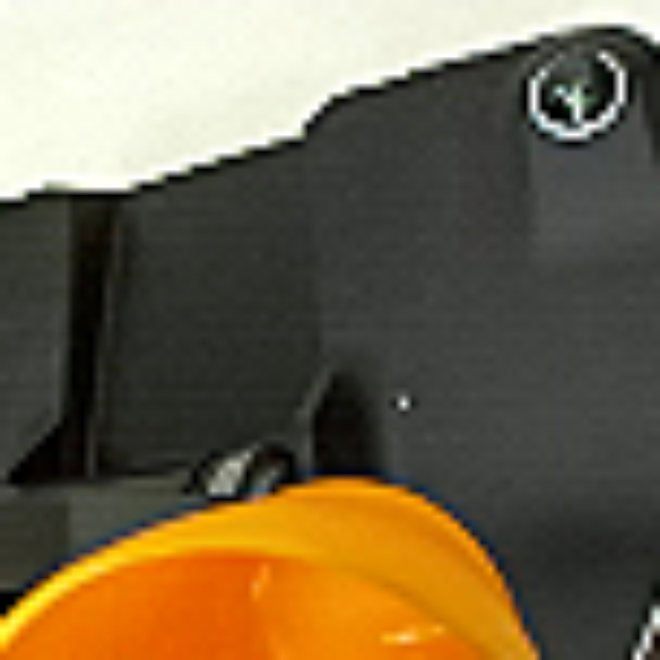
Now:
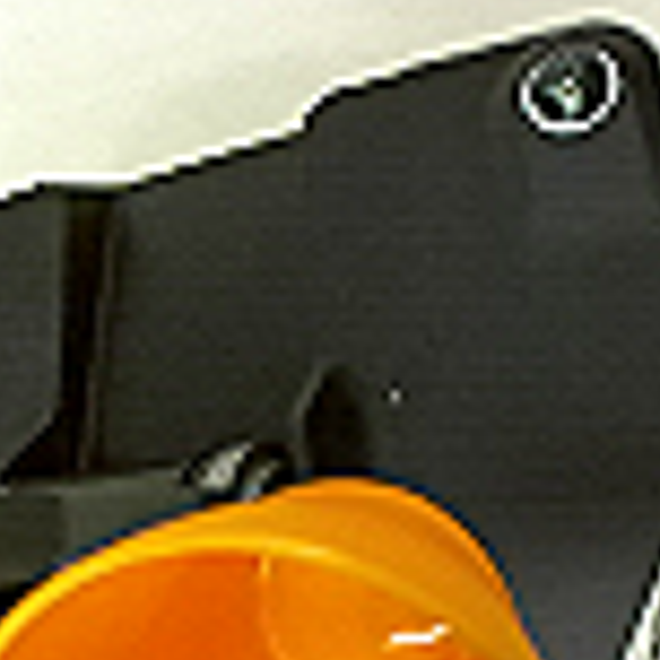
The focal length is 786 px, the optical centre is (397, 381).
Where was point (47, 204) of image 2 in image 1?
[55, 205]
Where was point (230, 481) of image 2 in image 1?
[237, 483]
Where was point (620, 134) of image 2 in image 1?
[629, 136]
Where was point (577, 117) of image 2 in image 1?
[585, 117]
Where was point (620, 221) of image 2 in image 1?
[627, 224]
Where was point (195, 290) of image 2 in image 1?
[202, 292]
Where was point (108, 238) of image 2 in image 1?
[115, 240]
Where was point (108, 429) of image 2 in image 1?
[116, 429]
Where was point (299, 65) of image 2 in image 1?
[306, 67]
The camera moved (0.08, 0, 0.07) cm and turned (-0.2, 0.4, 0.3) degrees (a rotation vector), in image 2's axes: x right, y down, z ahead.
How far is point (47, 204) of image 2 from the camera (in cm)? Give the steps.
In image 1: (55, 205)
Lens distortion: small
Without the rotation = (55, 205) rotated by (0.2, -0.4, -0.3) degrees = (47, 203)
Shift in y = 203 − 204 = -1 px, too small to triangulate
Estimated depth ≈ 58.2 cm
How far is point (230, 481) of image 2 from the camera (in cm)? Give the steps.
In image 1: (237, 483)
Lens distortion: small
Without the rotation = (237, 483) rotated by (0.2, -0.4, -0.3) degrees = (232, 481)
Shift in x = 232 − 230 = 2 px, too small to triangulate
Estimated depth ≈ 37.9 cm
